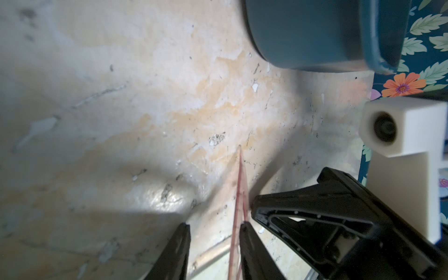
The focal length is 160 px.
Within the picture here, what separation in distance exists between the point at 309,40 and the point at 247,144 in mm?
66

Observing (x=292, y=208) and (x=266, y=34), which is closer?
(x=266, y=34)

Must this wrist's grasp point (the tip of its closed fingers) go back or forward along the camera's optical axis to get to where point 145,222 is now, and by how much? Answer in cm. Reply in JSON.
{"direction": "back", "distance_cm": 2.2}

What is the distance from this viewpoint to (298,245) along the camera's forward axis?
121 millimetres

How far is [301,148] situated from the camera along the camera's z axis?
17.8 centimetres

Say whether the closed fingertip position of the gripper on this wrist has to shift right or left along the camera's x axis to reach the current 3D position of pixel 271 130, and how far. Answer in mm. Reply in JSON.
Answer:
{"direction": "right", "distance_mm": 45}

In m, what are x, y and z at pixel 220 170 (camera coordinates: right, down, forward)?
(0.002, 0.018, 0.099)

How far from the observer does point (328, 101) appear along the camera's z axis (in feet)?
0.69

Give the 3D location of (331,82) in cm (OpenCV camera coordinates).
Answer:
(15.3, -7.3, 20.8)

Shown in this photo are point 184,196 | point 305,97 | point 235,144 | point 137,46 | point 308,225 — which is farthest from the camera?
point 305,97

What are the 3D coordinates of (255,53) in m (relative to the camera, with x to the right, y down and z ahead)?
(0.026, -0.054, 0.104)

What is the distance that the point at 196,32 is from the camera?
77 mm

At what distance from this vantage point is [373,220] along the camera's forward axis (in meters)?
0.10

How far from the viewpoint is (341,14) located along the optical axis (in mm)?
65

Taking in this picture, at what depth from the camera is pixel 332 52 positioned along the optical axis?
0.258ft

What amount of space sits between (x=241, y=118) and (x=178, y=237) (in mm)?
74

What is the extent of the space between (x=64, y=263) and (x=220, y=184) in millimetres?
75

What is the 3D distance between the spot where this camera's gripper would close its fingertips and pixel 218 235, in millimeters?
14

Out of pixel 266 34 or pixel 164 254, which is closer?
pixel 164 254

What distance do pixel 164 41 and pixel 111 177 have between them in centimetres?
5.8

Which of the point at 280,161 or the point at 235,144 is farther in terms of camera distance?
the point at 280,161

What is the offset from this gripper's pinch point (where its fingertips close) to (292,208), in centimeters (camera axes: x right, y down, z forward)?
(5.6, -0.4, 1.9)

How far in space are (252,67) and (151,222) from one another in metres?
0.10

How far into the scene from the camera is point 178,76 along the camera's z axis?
7.5 centimetres

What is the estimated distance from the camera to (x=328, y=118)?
0.22 metres

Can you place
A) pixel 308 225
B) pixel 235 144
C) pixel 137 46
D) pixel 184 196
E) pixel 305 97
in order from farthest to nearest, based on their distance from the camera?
pixel 305 97, pixel 308 225, pixel 235 144, pixel 184 196, pixel 137 46

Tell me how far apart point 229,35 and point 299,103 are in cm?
10.6
